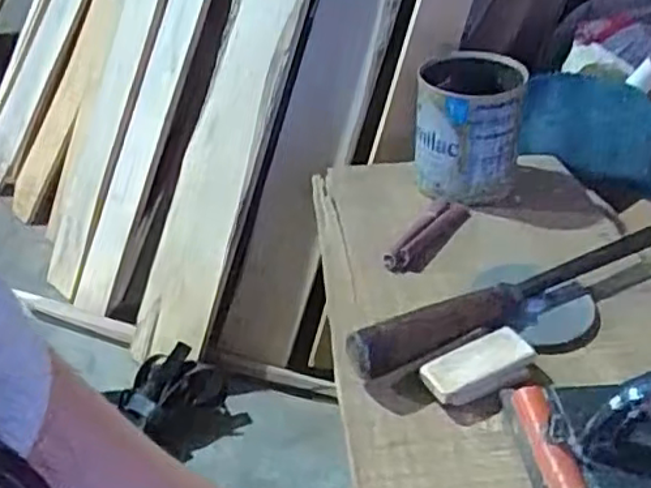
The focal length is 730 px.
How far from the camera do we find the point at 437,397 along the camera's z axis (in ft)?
1.592

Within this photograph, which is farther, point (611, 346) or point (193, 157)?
point (193, 157)

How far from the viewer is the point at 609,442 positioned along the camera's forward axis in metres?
0.447

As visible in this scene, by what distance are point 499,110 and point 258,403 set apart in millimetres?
494

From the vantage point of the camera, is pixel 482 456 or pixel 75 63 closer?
pixel 482 456

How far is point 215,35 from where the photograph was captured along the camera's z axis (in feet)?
3.189

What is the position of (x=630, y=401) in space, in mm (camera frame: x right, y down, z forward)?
(179, 92, 424)

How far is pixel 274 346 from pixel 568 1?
66.5 centimetres

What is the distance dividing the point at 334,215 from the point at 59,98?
74.2 cm

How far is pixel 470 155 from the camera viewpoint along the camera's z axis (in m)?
0.672

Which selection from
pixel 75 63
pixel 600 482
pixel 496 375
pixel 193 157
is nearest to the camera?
pixel 600 482

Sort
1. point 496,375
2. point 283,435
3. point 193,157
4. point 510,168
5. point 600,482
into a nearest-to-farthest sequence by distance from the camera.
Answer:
point 600,482 < point 496,375 < point 510,168 < point 283,435 < point 193,157

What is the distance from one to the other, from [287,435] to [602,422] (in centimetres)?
53.4

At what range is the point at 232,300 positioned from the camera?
1.045 meters

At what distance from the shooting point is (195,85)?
0.985 metres

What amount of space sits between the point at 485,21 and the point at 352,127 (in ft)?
0.941

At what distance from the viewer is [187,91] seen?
991 millimetres

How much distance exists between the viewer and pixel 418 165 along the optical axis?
71.3cm

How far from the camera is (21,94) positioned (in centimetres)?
128.0

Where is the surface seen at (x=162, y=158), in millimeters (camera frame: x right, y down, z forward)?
(-235, -123, 1045)

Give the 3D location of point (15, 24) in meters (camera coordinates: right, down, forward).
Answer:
(-0.759, -0.537, 1.777)

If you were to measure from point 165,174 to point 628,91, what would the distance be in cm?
62.0

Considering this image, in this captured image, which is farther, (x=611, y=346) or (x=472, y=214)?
(x=472, y=214)
